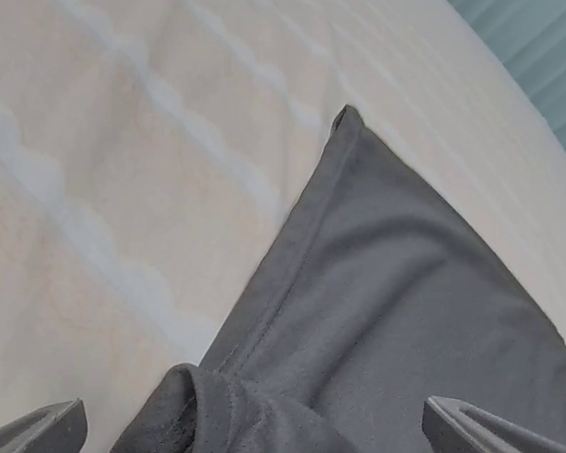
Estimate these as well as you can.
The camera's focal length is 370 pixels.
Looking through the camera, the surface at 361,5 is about 43 cm away.
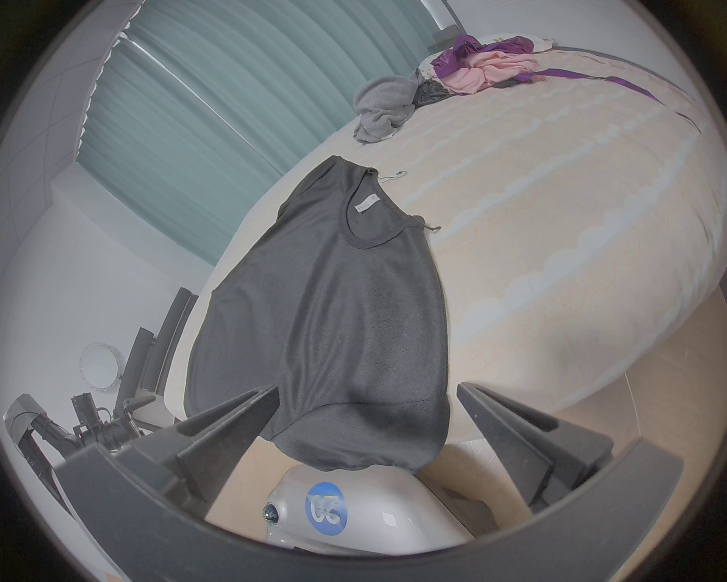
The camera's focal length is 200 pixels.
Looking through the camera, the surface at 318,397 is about 13 cm away.
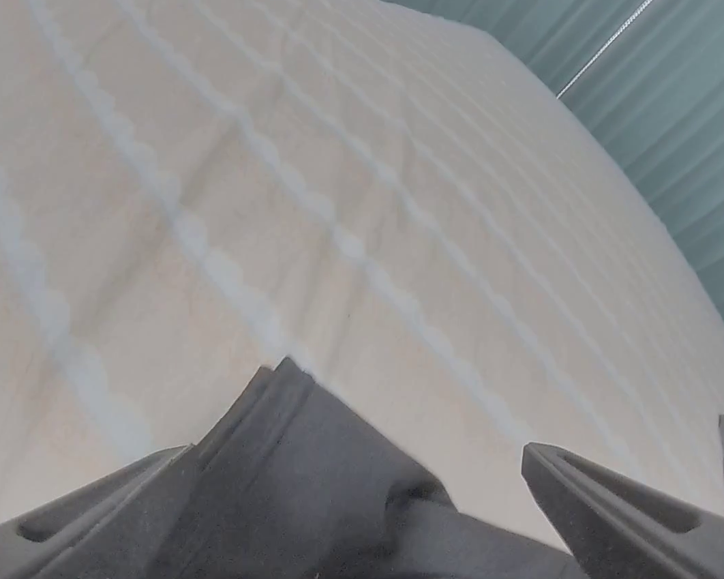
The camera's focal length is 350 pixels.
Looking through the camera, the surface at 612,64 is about 105 cm away.
